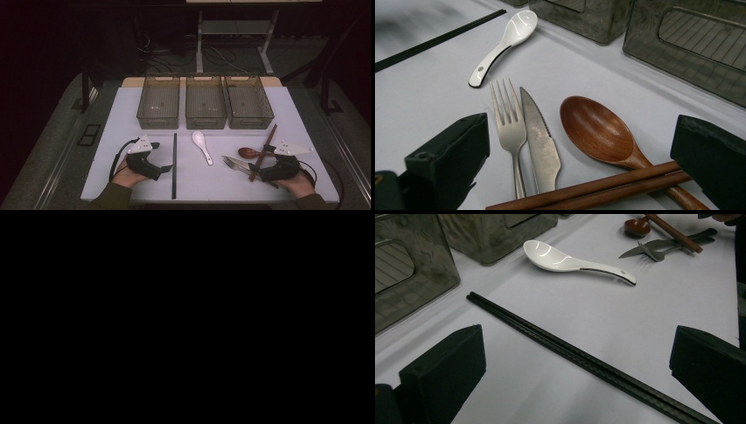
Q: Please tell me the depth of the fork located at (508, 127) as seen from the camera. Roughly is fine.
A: 16 centimetres.
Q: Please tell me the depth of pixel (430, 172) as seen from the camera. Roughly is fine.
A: 5 centimetres.
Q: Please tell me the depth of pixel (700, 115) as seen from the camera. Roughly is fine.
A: 16 centimetres.
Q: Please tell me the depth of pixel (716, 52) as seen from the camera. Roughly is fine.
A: 15 centimetres.
